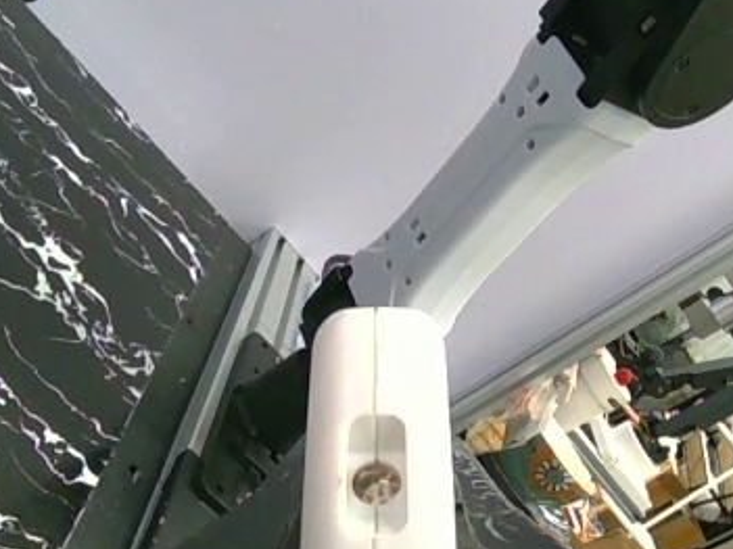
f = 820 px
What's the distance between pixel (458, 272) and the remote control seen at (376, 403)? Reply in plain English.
The direct distance between pixel (458, 272) and the remote control seen at (376, 403) works out to 15.0 inches.
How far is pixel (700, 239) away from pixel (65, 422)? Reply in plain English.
Going straight from pixel (700, 239) to pixel (65, 422) covers 26.1 inches.
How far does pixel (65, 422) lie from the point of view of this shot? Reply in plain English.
The range from the camera to pixel (65, 422) is 17.4 inches.
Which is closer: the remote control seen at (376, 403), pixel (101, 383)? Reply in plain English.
Comparing the remote control seen at (376, 403) with pixel (101, 383), the nearer to the camera is the remote control seen at (376, 403).
